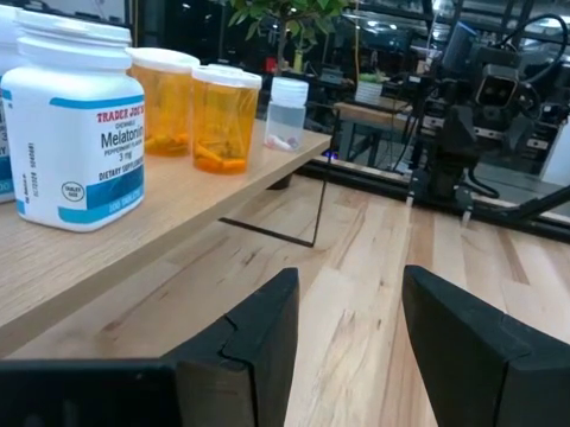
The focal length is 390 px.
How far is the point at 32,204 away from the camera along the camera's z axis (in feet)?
0.538

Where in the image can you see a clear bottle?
(285,112)

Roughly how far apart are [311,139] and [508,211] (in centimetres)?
49.1

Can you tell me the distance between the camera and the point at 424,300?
85mm

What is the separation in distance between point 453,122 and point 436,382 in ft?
1.637

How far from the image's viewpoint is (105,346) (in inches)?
12.15

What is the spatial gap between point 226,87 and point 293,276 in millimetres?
177

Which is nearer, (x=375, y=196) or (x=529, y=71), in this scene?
(x=529, y=71)

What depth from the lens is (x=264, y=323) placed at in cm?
7.2

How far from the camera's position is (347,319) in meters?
0.378

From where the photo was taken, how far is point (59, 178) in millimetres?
158

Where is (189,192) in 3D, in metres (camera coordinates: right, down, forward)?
(-0.055, -0.012, 0.230)

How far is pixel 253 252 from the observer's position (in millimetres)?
476

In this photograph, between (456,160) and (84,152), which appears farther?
(456,160)

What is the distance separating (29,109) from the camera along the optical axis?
14.8 centimetres

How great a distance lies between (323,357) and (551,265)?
1.470 feet

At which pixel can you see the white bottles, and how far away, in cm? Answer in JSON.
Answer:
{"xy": [71, 131], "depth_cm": 15.2}

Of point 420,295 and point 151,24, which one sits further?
point 151,24

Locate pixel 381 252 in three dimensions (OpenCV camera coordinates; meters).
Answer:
(0.135, 0.054, 0.524)
